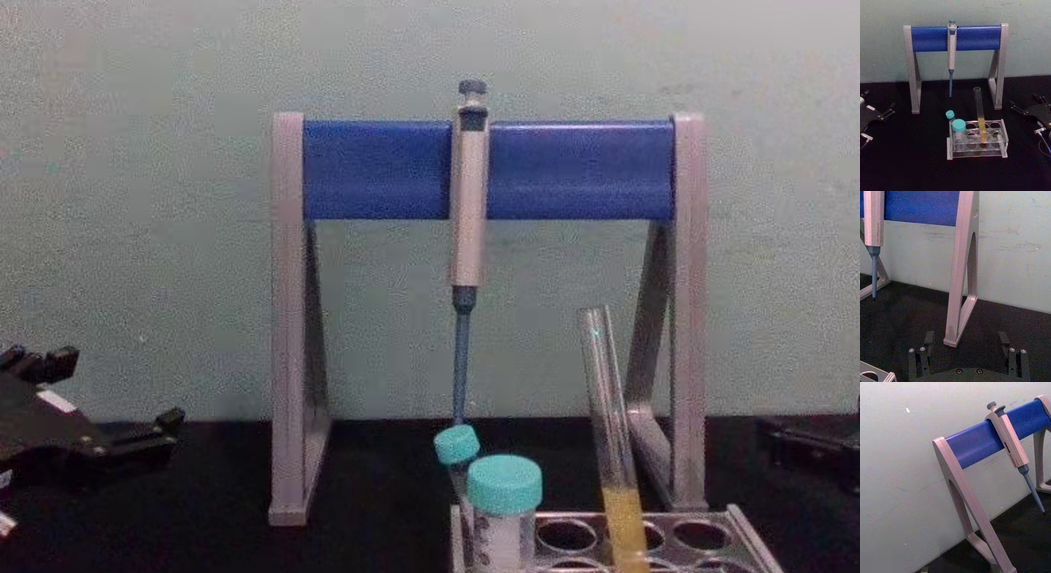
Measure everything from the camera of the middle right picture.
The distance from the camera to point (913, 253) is 44 cm.
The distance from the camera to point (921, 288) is 47 cm.
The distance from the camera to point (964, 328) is 32 cm.
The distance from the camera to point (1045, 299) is 37 cm.
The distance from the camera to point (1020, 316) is 37 cm.
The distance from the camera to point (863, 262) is 53 cm.
